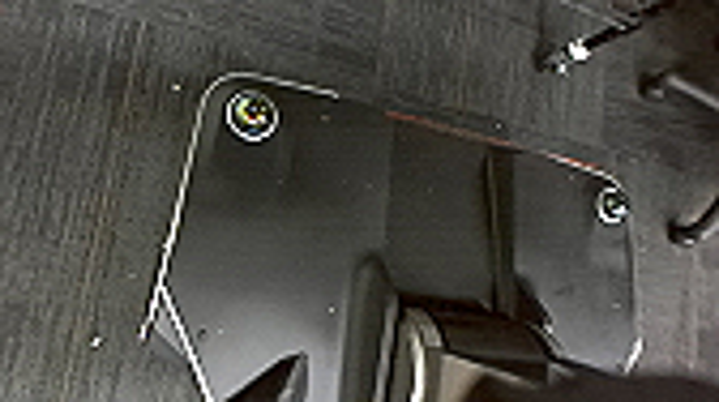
Question: Depth of the point at (507,91) from the viewer? Report lengths in centimeters.
Answer: Somewhere near 88.5 centimeters.

Question: Tell me the distance from the viewpoint to the point at (545,258). Report lengths in centimeters.
Answer: Roughly 52.5 centimeters.

Question: Is the point at (601,203) less than 130 centimeters out from the lens? True or false?
Answer: True

Question: How far off is the point at (74,44) from the point at (601,203)? Report lengths in centimeters.
Answer: They're about 83.9 centimeters apart.

Question: Estimate how far the point at (494,288) lies from the point at (417,365) in the physical scene. Report lengths in centimeters.
Answer: About 21.7 centimeters.

